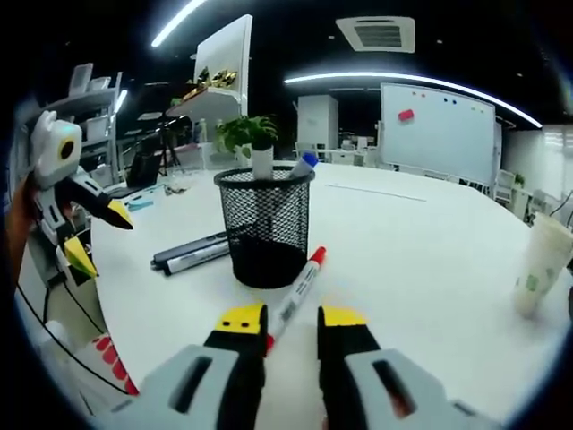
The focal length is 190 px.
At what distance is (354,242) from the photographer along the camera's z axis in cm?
24.1

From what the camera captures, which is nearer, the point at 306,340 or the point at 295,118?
the point at 306,340

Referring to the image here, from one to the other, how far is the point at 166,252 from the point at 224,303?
11.0 cm

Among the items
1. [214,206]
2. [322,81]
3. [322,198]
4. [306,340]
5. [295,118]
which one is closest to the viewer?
[306,340]

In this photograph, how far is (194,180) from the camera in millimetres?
727

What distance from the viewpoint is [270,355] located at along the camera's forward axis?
0.321ft

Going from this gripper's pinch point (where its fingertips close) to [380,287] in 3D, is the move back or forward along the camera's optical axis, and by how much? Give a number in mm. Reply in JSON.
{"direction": "forward", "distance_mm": 29}

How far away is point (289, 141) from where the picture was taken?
211.44 inches

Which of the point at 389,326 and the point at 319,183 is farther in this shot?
the point at 319,183

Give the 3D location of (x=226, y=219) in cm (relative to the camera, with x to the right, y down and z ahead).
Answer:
(-5.7, 0.4, 15.1)

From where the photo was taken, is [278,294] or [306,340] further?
[278,294]

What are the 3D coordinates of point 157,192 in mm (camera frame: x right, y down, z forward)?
(-518, -88, 567)

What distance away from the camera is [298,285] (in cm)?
14.9

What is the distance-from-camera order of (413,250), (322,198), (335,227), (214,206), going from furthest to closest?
(322,198) > (214,206) > (335,227) > (413,250)

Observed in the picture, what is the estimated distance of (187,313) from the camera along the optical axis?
0.407 ft

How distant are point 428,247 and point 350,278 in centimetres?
13.9

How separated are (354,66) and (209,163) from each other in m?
3.62

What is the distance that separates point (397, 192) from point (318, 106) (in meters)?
5.63

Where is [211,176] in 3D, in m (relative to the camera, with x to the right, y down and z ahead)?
(-0.378, -0.175, 0.787)

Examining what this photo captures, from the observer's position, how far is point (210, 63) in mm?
1148

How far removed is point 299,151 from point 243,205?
3.59 meters

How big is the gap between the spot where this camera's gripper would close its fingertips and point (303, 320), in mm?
25

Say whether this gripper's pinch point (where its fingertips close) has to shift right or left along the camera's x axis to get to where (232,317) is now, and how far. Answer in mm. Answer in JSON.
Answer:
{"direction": "left", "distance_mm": 42}

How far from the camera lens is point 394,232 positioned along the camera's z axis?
0.26 m

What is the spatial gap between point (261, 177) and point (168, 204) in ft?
1.39

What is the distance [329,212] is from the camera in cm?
34.5

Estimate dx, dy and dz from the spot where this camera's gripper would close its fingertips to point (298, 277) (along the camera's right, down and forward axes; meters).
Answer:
(-0.008, 0.000, 0.035)
